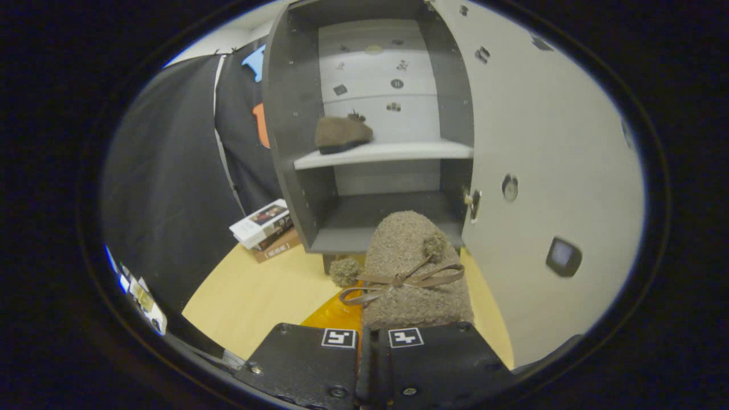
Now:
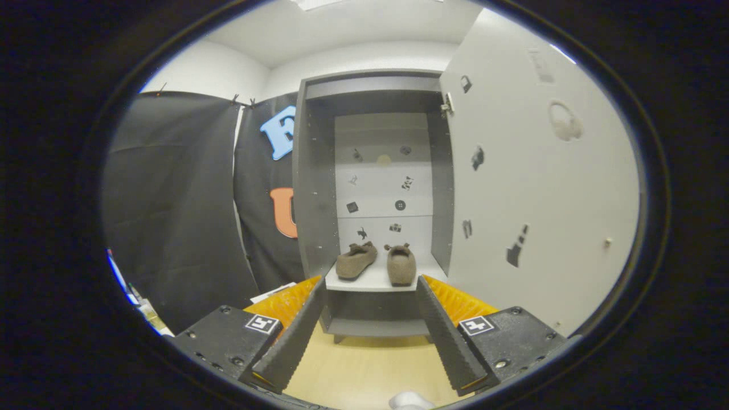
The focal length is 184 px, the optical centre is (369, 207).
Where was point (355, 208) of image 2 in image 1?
[343, 90]
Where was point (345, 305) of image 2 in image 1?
[337, 210]
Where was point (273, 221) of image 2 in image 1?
[256, 137]
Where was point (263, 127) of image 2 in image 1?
[245, 61]
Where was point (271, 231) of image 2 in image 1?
[255, 147]
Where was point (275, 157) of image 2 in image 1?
[258, 79]
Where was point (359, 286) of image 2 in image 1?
[347, 157]
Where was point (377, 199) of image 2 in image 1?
[369, 79]
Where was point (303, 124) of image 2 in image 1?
[285, 20]
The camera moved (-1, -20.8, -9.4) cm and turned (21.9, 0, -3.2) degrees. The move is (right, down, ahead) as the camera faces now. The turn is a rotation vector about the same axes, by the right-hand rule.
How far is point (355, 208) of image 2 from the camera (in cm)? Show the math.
In image 1: (343, 90)
Lens distortion: too large to triangulate
Estimated depth ≈ 63.6 cm
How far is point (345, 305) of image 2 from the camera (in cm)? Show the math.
In image 1: (337, 210)
Lens distortion: too large to triangulate
Estimated depth ≈ 56.5 cm
